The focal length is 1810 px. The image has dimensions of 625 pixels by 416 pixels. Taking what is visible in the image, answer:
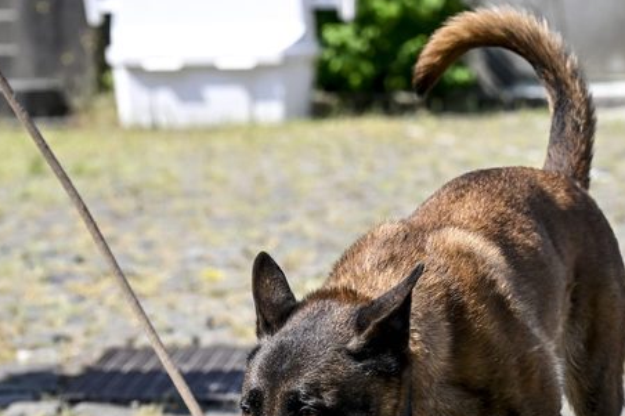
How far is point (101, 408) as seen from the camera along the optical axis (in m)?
6.92

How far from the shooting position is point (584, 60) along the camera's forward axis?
1920 cm

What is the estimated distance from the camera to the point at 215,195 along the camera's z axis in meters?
12.2

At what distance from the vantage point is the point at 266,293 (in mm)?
3815

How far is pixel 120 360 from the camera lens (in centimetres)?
775

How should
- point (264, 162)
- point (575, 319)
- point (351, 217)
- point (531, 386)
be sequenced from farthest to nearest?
1. point (264, 162)
2. point (351, 217)
3. point (575, 319)
4. point (531, 386)

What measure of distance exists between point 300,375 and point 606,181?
356 inches

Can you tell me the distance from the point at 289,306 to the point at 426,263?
377 millimetres

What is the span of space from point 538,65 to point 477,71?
45.3ft

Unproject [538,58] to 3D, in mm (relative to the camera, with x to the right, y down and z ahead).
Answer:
(644, -425, 5196)

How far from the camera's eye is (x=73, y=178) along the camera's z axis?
13.2 m

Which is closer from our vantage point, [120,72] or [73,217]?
[73,217]

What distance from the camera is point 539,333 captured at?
4.11m

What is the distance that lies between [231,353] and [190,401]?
360cm

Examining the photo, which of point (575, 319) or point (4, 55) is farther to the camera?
point (4, 55)

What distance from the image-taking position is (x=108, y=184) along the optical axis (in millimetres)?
12878

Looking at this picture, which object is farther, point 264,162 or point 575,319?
point 264,162

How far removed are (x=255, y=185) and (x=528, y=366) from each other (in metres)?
8.76

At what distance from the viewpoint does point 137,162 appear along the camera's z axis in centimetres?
1402

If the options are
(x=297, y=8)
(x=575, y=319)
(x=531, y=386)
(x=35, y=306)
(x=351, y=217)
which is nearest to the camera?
(x=531, y=386)

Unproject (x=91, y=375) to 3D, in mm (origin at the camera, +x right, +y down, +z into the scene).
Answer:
(-917, 695, 7473)

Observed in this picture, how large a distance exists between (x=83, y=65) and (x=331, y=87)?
7.86 ft

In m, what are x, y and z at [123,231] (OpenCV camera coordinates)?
(-1.14, 0.14, 10.95)
